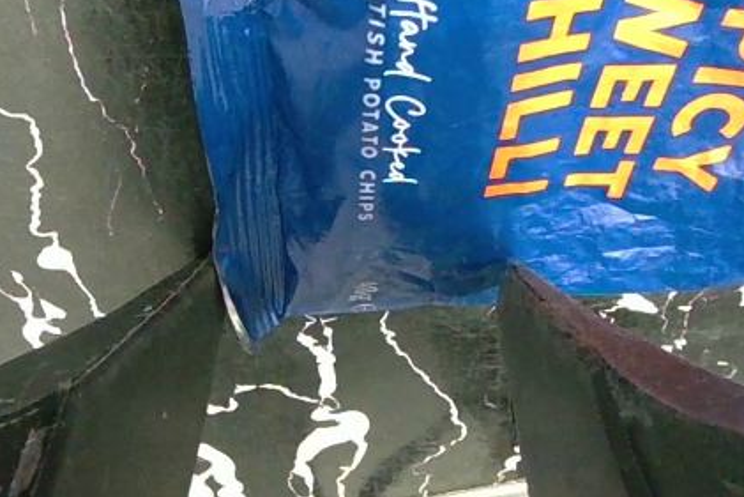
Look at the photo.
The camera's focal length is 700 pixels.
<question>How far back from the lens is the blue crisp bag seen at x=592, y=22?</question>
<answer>0.099 metres</answer>
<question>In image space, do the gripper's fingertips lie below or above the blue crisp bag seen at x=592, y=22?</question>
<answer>Below</answer>
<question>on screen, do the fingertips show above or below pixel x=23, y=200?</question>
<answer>Below</answer>
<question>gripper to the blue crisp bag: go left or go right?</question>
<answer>Right</answer>
